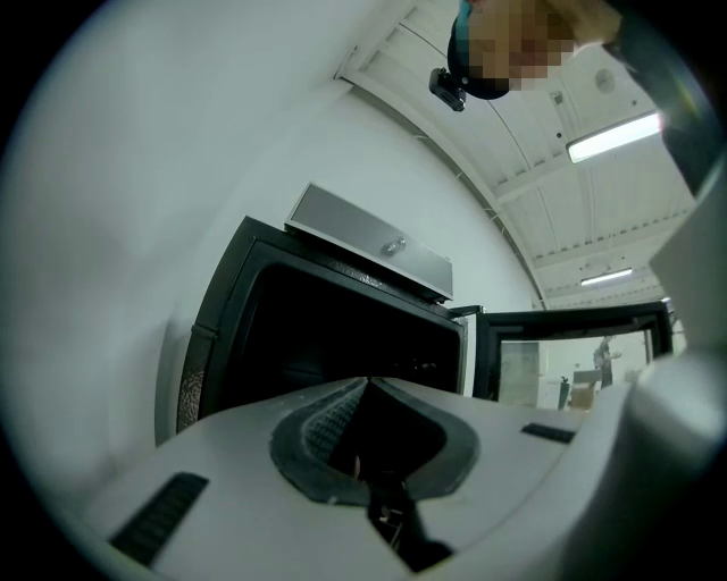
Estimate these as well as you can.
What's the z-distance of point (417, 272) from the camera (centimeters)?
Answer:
21.2 centimeters.
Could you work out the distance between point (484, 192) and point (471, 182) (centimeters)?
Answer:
18.5 centimeters.
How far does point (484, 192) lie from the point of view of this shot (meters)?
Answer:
1.482 meters.
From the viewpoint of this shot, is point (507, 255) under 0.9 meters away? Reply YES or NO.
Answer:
NO.
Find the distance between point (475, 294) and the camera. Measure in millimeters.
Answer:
1076 millimeters.
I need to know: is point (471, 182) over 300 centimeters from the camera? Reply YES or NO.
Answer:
NO.
